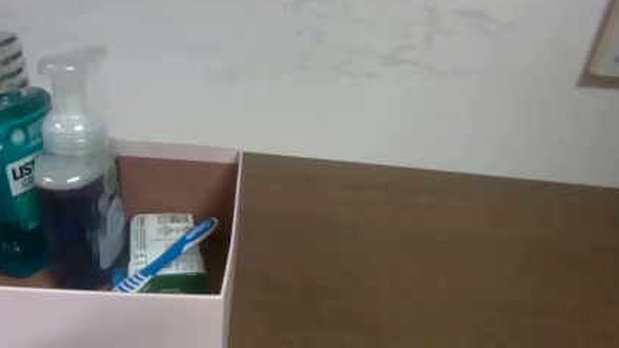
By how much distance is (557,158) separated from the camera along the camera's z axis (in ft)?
2.11

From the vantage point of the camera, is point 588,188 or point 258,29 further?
point 588,188

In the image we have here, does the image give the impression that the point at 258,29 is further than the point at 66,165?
Yes

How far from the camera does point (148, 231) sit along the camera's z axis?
381 mm

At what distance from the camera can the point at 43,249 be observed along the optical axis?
35.6cm

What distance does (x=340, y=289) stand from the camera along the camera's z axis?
39.3cm

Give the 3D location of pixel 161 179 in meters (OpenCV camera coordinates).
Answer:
(-0.126, 0.005, 0.404)

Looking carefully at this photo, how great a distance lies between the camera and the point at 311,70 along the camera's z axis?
1.934ft

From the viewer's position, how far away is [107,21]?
560 mm

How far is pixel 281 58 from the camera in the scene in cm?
58.2

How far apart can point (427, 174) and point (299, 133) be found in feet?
0.56

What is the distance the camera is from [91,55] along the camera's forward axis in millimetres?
577

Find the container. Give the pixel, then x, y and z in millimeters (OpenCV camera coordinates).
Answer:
(29, 338), at (-144, 84, 231)

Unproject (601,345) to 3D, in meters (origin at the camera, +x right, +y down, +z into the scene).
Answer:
(0.222, 0.131, 0.371)

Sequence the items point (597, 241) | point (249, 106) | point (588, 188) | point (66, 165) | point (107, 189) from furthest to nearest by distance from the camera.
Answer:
point (588, 188), point (249, 106), point (597, 241), point (107, 189), point (66, 165)

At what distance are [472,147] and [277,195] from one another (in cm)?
27.0

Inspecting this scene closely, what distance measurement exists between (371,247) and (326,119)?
0.697 feet

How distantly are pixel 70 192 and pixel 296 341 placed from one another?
7.25 inches
